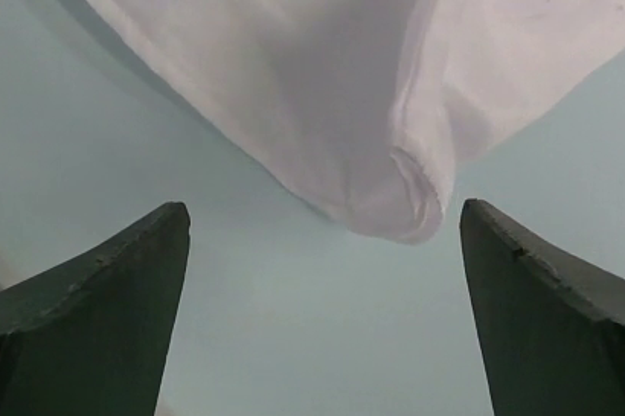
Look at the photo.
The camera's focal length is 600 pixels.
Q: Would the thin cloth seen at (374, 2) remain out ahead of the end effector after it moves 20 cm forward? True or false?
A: False
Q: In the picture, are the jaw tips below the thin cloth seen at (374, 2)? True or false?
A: True
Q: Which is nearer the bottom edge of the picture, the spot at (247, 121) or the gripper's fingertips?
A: The gripper's fingertips
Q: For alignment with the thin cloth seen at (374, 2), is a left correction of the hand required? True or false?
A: False
